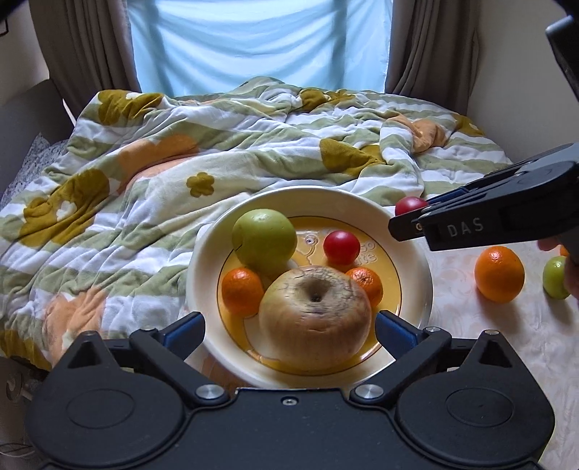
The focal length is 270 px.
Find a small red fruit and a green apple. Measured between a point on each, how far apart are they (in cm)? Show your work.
Small red fruit: at (341, 247), depth ≈ 22.4 cm
Green apple: at (264, 239), depth ≈ 20.7 cm
Offset across the image ≈ 6.3 cm
Depth offset = 22.4 - 20.7 = 1.7 cm
Straight-line distance = √(offset across the image² + depth offset²) = √(6.3² + 1.7²) = 6.5 cm
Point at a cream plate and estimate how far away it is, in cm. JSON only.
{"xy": [416, 268], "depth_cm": 20.8}
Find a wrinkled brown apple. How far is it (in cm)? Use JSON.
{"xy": [315, 318], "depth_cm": 14.5}
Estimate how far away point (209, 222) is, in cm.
53.9
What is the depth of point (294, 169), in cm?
61.6
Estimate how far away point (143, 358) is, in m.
0.077
